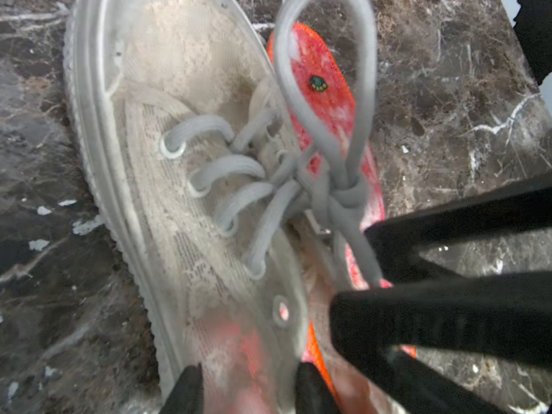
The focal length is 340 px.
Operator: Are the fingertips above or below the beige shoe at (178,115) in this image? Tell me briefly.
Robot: In the image, the fingertips are below the beige shoe at (178,115).
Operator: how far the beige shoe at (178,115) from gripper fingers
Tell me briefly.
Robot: The beige shoe at (178,115) is 9.1 cm away.
